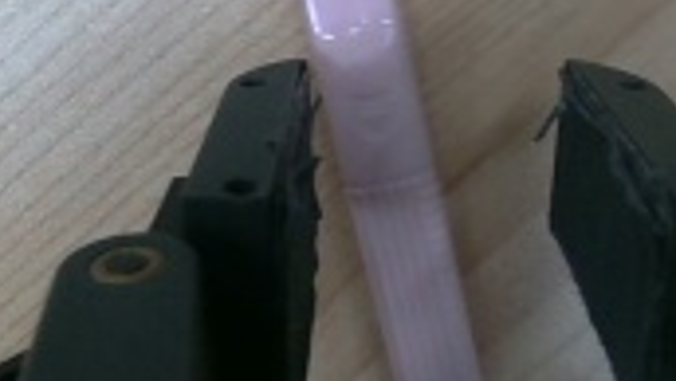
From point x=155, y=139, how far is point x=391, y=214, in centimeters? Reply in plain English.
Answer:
Looks like 3.5 cm.
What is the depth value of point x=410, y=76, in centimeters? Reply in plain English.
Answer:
Point x=410, y=76 sits about 11.8 cm away.
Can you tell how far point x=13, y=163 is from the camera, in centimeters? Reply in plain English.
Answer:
Estimated at 12.4 cm.
